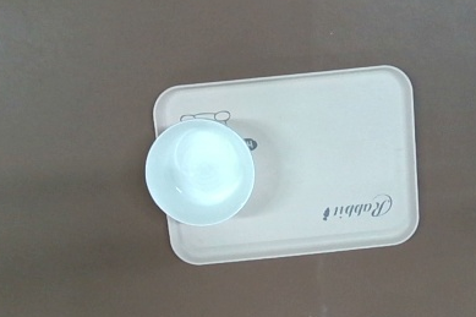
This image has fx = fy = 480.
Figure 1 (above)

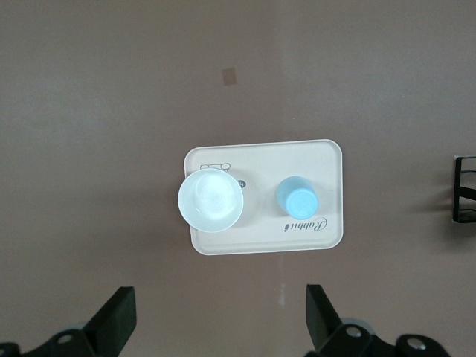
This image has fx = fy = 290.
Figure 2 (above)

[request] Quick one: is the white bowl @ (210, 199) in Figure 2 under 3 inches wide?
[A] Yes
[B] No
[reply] [B] No
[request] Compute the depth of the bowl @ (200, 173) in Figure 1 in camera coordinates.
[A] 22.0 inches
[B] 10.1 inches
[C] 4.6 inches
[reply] [A] 22.0 inches
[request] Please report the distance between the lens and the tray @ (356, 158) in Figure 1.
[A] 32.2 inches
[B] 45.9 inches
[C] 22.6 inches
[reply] [C] 22.6 inches
